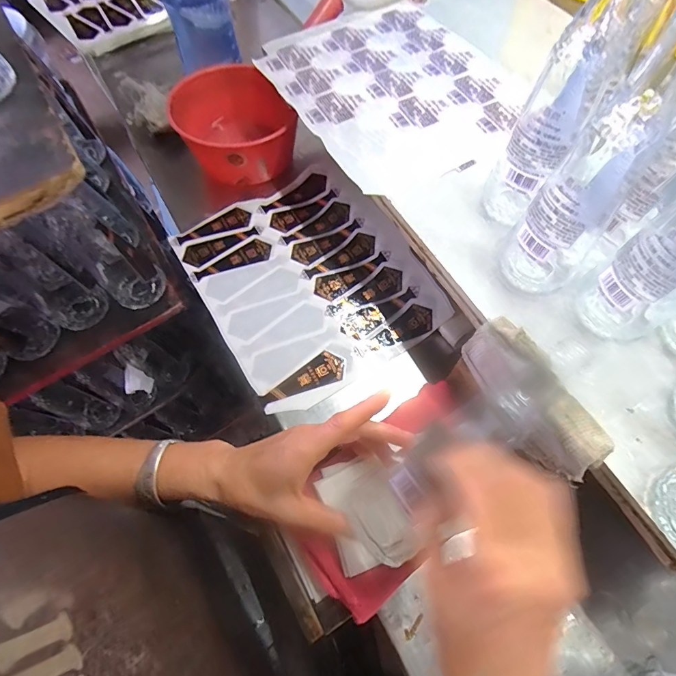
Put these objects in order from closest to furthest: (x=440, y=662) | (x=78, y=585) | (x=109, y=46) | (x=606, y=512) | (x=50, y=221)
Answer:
1. (x=440, y=662)
2. (x=78, y=585)
3. (x=50, y=221)
4. (x=606, y=512)
5. (x=109, y=46)

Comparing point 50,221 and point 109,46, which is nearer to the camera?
point 50,221

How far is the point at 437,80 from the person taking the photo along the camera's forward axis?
488mm

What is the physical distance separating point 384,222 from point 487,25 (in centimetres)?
36.0

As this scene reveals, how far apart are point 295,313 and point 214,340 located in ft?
1.233

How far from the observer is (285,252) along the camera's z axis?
0.511 meters

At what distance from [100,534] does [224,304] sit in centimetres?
27.6

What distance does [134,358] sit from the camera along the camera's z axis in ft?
2.104

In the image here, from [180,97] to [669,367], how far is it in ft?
2.170

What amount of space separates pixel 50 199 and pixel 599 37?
1.387 feet

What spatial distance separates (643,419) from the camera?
29.2cm

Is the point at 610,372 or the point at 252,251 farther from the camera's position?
the point at 252,251

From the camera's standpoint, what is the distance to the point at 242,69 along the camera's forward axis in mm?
566

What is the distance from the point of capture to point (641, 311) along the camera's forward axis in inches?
12.33

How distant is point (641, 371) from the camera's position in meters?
0.308

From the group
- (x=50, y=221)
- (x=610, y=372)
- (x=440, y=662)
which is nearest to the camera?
(x=440, y=662)

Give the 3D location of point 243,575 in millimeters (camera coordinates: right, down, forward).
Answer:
(-86, 217, 355)

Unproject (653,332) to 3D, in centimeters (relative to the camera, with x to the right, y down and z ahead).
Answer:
(27.4, -0.5, 32.1)

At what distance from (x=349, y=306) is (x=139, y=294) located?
286 mm

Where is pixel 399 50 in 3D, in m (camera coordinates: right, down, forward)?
(0.084, -0.392, 0.526)

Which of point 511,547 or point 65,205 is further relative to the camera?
point 65,205

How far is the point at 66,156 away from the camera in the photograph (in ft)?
1.126

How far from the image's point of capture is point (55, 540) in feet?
0.747
